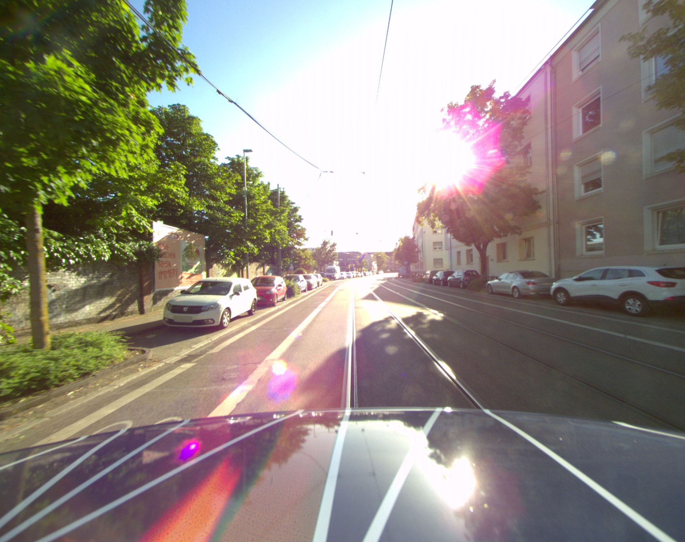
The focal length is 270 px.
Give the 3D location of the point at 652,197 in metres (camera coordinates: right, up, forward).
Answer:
(12.60, 3.00, 10.63)

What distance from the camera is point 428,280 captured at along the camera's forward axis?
101 ft

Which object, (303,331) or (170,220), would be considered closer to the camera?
(303,331)

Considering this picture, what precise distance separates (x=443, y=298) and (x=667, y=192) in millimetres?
9792

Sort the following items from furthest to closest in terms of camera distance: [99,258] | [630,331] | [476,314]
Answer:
[476,314]
[99,258]
[630,331]

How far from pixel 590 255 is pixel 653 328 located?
814cm

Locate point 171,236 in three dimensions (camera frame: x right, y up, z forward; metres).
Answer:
(-7.28, 1.46, 11.67)

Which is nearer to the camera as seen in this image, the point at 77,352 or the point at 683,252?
the point at 77,352

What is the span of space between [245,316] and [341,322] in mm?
4700

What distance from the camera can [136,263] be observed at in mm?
9684

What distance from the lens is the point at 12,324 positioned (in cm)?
626

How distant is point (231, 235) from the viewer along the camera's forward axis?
15.4 meters

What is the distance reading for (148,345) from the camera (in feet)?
22.9

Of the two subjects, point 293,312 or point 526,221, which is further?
point 526,221

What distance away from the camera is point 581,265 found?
14.0m

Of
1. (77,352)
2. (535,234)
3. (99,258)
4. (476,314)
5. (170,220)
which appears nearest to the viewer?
(77,352)

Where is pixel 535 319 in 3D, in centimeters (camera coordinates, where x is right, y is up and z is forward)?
(646, -161, 881)

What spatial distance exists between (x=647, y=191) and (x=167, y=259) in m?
20.1

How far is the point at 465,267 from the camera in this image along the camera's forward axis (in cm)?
2880

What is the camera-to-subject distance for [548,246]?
16.2 m

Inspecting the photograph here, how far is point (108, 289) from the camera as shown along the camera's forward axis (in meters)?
8.65

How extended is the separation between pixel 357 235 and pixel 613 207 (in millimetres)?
20576

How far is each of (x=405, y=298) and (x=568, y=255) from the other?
948cm
